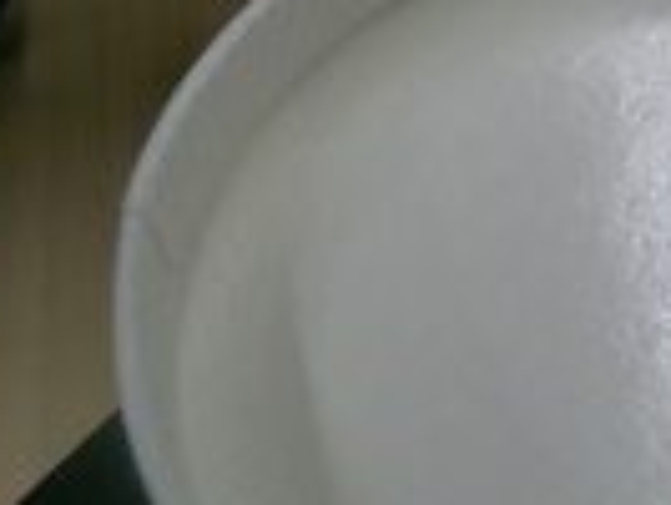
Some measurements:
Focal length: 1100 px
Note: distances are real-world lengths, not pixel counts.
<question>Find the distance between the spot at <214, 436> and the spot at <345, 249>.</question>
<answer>Roughly 19 millimetres.</answer>
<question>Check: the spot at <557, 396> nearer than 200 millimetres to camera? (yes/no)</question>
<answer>Yes.</answer>
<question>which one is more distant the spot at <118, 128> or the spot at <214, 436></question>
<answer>The spot at <118, 128>.</answer>
